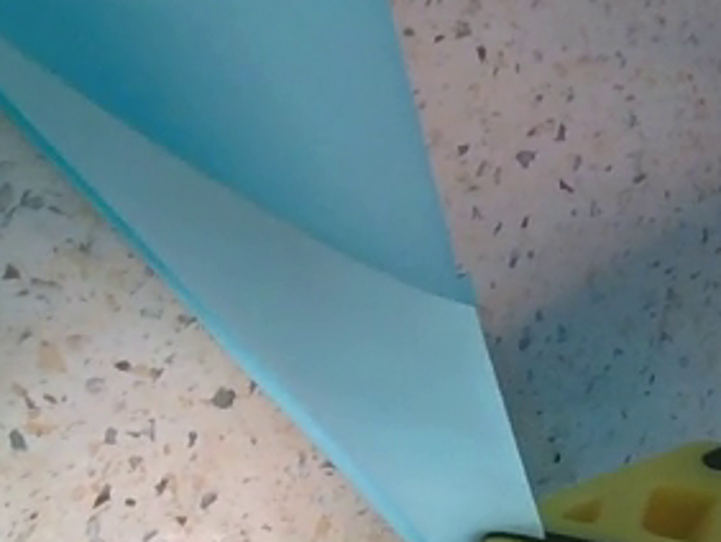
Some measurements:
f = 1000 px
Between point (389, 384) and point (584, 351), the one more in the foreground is point (389, 384).
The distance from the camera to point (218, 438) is 155 mm.
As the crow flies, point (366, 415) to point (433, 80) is 57 mm.
